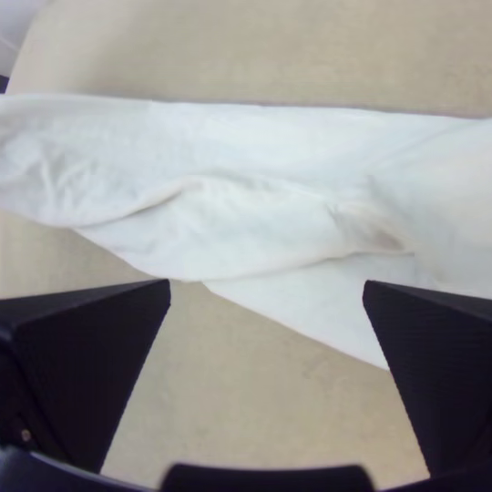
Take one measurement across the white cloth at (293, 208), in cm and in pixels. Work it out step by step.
True span ≈ 14.5 cm
Edge pixels: (293, 108), (293, 329)
Apparent span = 329 - 108 = 221 px
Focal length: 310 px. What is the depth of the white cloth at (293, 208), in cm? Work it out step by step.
Distance = focal length · true span / apparent span = 310 · 14.5 / 221 = 20.3 cm
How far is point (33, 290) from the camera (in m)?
0.324
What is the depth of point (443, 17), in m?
0.164
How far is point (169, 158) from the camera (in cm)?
23.2
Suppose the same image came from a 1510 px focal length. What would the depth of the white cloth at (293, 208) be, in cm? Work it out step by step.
Distance = focal length · true span / apparent span = 1510 · 14.5 / 221 = 99.1 cm
